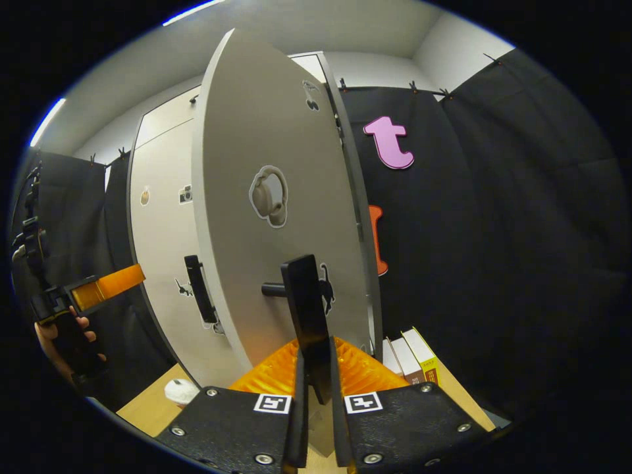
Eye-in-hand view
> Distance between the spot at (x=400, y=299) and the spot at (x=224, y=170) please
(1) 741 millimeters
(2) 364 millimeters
(1) 741 millimeters
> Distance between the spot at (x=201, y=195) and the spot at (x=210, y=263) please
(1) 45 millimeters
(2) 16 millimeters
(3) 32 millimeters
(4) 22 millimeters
(1) 45 millimeters
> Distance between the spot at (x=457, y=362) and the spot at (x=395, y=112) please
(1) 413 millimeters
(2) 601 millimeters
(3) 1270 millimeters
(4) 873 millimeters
(3) 1270 millimeters
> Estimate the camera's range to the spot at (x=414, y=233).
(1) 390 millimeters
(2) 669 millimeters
(2) 669 millimeters
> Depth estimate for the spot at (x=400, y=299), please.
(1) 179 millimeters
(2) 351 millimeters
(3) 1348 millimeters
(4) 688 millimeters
(4) 688 millimeters
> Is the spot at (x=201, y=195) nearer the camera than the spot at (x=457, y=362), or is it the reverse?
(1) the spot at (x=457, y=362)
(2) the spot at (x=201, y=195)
(2) the spot at (x=201, y=195)
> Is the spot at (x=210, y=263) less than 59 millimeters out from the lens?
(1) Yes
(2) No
(2) No
